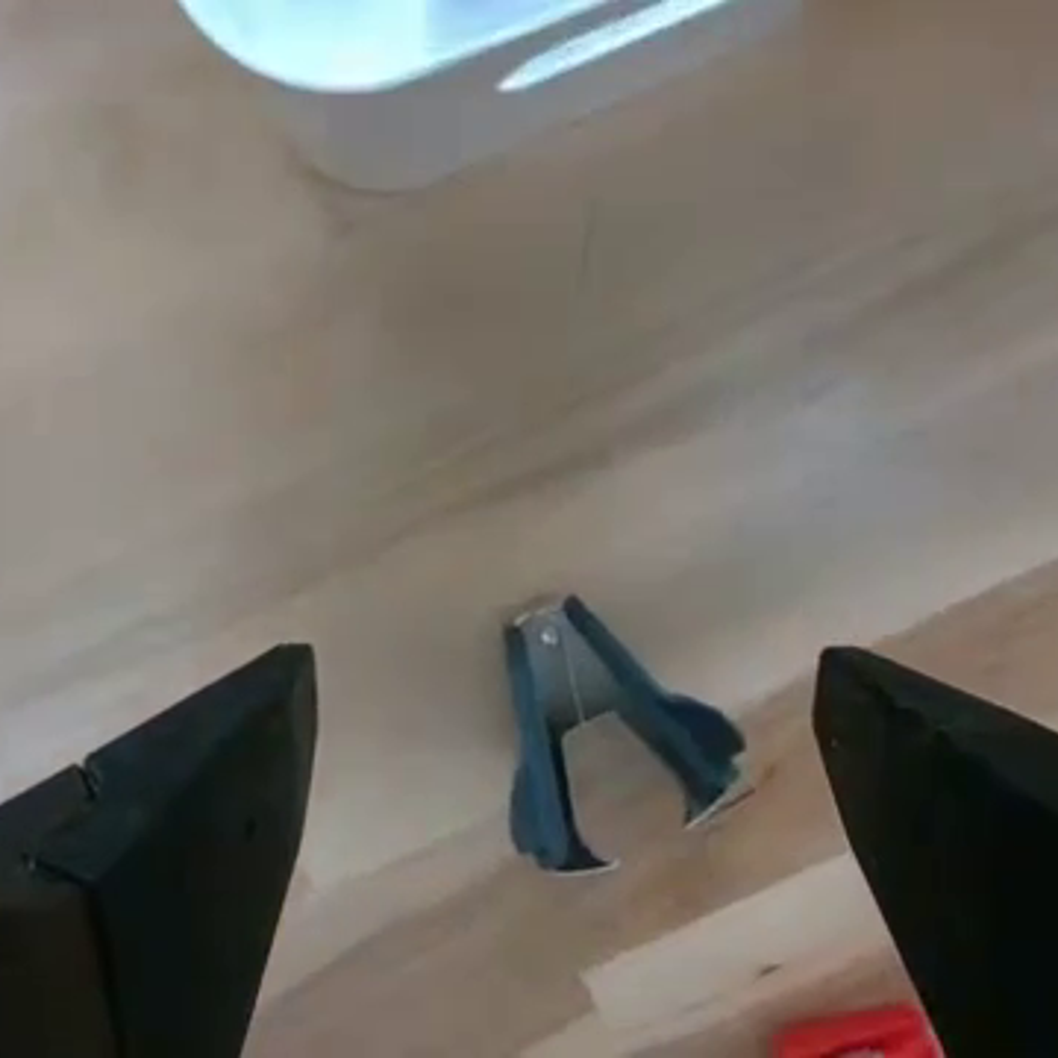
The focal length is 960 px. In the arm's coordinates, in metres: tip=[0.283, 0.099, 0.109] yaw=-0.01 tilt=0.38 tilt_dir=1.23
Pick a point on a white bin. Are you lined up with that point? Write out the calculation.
White bin: at (418, 83)
Spot straight below the gripper: (466, 625)
Gap right in the image ≈ -0.015 m
Gap up in the image ≈ 0.082 m
Image right, in the arm's axes = (cos(yaw), sin(yaw)) = (cos(-0.01), sin(-0.01)) = (1.000, -0.010)
Image up, in the arm's axes = (-sin(yaw), cos(yaw)) = (0.010, 1.000)
Move = gap right × image right + gap up × image up = -0.015 × (1.000, -0.010) + 0.082 × (0.010, 1.000) = (-0.014, 0.082) m
New position = tip + move = (0.283, 0.099) + (-0.014, 0.082) = (0.269, 0.181) m
Distance to move = √((-0.014)² + 0.082²) = 0.083 m
Lined up (within 0.02 m)? 0.083 ≥ 0.02, so no
